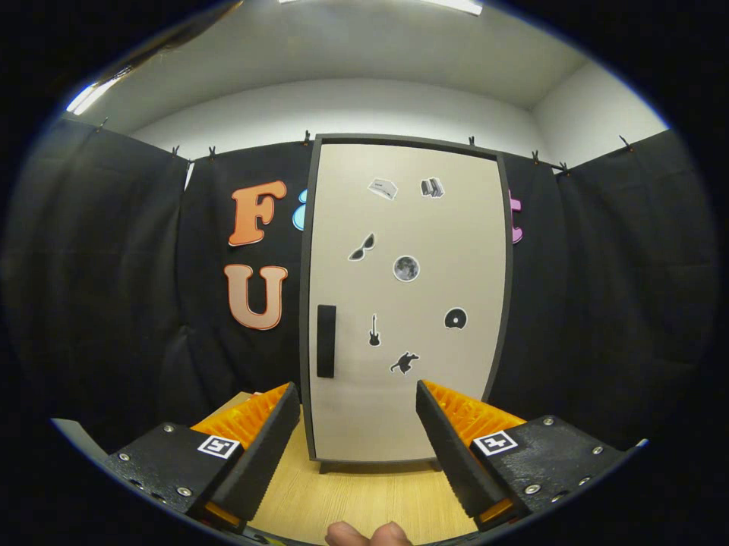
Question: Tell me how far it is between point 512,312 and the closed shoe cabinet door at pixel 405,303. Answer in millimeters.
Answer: 783

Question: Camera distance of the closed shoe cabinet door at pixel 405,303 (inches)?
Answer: 15.8

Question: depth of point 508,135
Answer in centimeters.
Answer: 112.5

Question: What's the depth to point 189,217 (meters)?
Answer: 0.928

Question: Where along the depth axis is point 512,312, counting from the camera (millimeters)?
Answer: 922

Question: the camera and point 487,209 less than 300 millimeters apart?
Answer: nope

